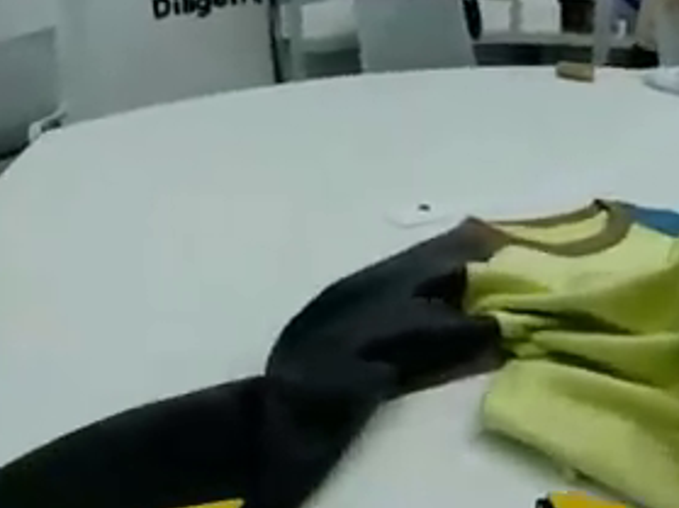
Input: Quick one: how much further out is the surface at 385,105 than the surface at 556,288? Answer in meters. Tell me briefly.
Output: 0.46 m, approximately.
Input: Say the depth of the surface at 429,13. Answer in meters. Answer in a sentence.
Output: That's 1.74 m.
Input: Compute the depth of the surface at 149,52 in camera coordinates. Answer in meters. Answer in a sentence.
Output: I'd say 2.22 m.
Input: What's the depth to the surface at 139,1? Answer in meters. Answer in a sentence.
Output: That's 2.10 m.
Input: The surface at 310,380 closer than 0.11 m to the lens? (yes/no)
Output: no
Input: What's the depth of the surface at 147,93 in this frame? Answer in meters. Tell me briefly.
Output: Somewhere near 2.30 m.
